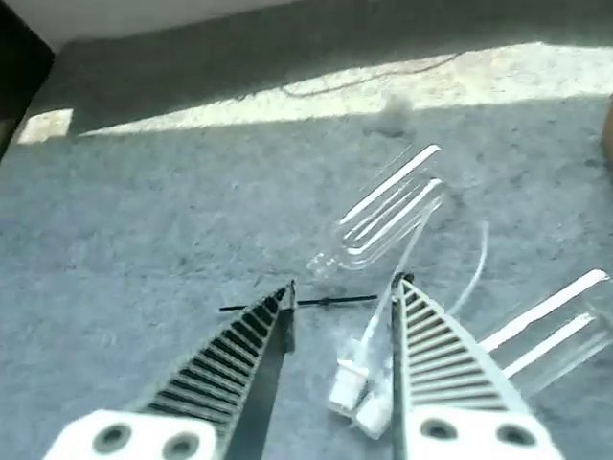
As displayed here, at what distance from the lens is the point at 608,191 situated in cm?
25.5

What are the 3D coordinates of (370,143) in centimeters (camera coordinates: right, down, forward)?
(4.8, -6.5, 32.5)

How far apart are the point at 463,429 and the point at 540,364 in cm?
18.6

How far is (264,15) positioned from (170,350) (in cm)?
33.0

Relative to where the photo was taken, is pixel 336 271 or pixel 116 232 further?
pixel 116 232

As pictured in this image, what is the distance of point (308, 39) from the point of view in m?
0.397

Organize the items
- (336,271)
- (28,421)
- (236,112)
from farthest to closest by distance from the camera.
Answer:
(236,112), (28,421), (336,271)

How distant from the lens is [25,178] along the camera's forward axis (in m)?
0.437

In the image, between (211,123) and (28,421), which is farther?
(211,123)

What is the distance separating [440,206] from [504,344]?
93 millimetres

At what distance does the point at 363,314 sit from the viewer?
269 mm

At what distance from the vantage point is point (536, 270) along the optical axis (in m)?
0.249

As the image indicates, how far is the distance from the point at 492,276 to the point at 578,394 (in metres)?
0.072

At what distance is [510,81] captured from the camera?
311 mm

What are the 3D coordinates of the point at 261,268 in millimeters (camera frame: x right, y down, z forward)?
(-32, 28, 307)

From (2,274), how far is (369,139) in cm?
34.4

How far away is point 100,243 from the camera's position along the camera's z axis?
1.203ft

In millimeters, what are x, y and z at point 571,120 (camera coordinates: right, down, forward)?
(173, -71, 283)

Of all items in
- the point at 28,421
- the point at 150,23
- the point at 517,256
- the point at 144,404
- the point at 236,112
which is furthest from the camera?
the point at 150,23

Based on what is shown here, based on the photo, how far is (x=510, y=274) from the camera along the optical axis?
0.828ft

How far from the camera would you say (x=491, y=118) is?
302 millimetres

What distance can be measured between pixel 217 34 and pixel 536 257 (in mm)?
365
